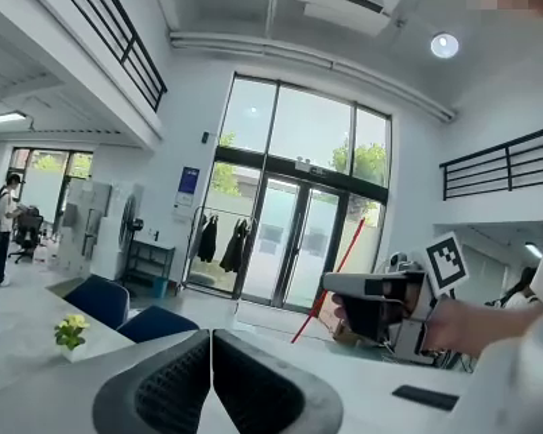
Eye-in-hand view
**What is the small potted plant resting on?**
The white table

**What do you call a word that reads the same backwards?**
A palindrome

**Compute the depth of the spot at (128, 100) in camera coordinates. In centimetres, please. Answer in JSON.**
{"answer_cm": 219}

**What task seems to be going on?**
Someone seems to be operating a hand-held gripper device over a table, though the exact task isn't clear.

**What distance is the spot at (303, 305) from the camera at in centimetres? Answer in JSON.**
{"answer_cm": 417}

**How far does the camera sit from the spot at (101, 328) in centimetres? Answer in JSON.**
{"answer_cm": 60}

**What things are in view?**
A potted plant, dark blue chairs, a white table, glass doors, hanging dark clothes, a fan, railings and a hand with a device bearing a black-and-white marker.

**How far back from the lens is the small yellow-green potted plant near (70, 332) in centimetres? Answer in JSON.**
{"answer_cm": 37}

